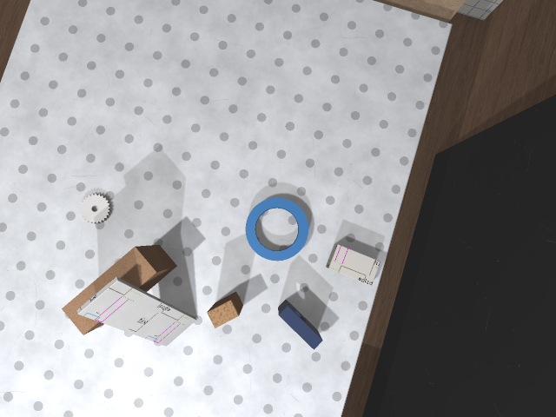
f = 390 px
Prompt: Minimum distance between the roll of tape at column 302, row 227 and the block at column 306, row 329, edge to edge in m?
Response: 0.07 metres

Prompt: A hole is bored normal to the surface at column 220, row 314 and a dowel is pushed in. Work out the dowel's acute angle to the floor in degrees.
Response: 90 deg

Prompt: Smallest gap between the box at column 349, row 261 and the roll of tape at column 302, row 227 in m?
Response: 0.05 metres

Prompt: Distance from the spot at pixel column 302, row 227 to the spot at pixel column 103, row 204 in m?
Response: 0.35 metres

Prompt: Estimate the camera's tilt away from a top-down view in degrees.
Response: 4 deg

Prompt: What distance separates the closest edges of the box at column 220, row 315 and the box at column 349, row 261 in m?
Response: 0.16 metres

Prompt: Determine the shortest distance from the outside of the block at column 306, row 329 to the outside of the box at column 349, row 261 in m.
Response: 0.09 metres

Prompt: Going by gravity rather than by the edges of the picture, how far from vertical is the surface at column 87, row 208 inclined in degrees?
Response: 89 deg

